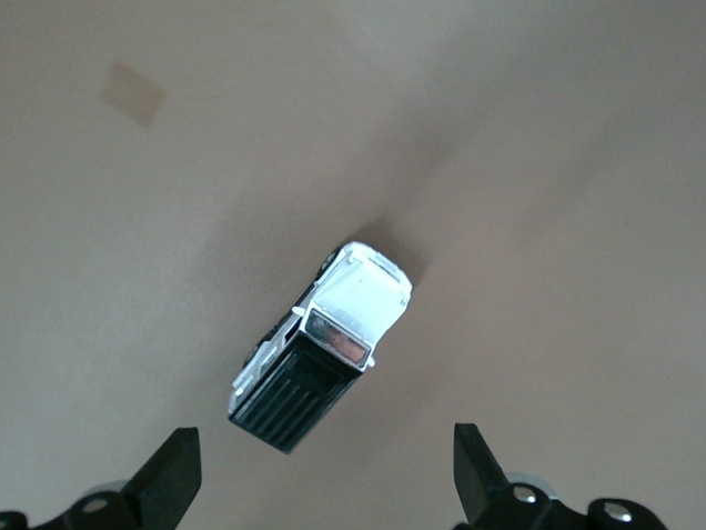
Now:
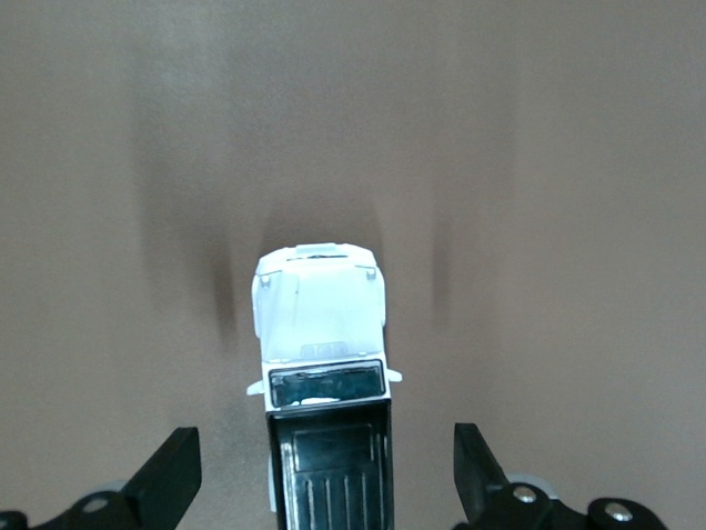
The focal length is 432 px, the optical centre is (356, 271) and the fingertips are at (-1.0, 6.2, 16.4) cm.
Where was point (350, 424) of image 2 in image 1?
[333, 369]
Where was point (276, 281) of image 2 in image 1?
[355, 266]
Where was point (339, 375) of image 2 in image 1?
[345, 338]
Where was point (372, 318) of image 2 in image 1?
[385, 324]
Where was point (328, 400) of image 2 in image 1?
[331, 348]
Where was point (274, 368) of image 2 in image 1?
[316, 308]
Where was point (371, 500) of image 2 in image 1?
[309, 413]
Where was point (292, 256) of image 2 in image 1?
[372, 257]
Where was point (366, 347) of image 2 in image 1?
[369, 335]
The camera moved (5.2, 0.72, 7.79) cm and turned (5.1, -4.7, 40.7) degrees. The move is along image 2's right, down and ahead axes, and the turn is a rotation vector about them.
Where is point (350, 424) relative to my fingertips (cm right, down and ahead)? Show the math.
Match in image 1: (333, 369)
Lens distortion: small
With the camera's turn undone = (333, 369) rotated by (-5.1, 4.7, -40.7) degrees = (450, 387)
Shift in x = 450 − 350 = 100 px
Pixels from centre = 450 − 356 = 94 px
Depth = (focal length × move right − pixels from centre × move ahead) ÷ shift = (432 × 5.2 − 94 × 7.79) ÷ 100 = (2246.4 − 732.26) ÷ 100 = 1514.14 ÷ 100 = 15.1 cm
Right of the camera = (x − centre x) × depth ÷ focal length = (350 − 356) × 15.1 ÷ 432 = -0.2 cm
Down from the camera = (y − centre y) × depth ÷ focal length = (424 − 271) × 15.1 ÷ 432 = 5.3 cm
From the fingertips = (right, down, depth) − fingertips = (-0.2, 5.3, 15.1) − (-1.0, 6.2, 16.4) = (0.8, -0.9, -1.3) cm
Between the fingers? yes
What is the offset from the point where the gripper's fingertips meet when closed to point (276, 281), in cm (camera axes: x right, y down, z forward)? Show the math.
Match in image 1: (355, 266)
Lens distortion: small
With the camera's turn undone = (355, 266) rotated by (-5.1, 4.7, -40.7) degrees = (398, 291)
Shift in x = 398 − 276 = 122 px
Pixels from centre = 398 − 356 = 42 px
Depth = (focal length × move right − pixels from centre × move ahead) ÷ shift = (432 × 5.2 − 42 × 7.79) ÷ 122 = (2246.4 − 327.18) ÷ 122 = 1919.22 ÷ 122 = 15.7 cm
Right of the camera = (x − centre x) × depth ÷ focal length = (276 − 356) × 15.7 ÷ 432 = -2.9 cm
Down from the camera = (y − centre y) × depth ÷ focal length = (281 − 271) × 15.7 ÷ 432 = 0.4 cm
From the fingertips = (right, down, depth) − fingertips = (-2.9, 0.4, 15.7) − (-1.0, 6.2, 16.4) = (-1.9, -5.8, -0.7) cm
Between the fingers? no
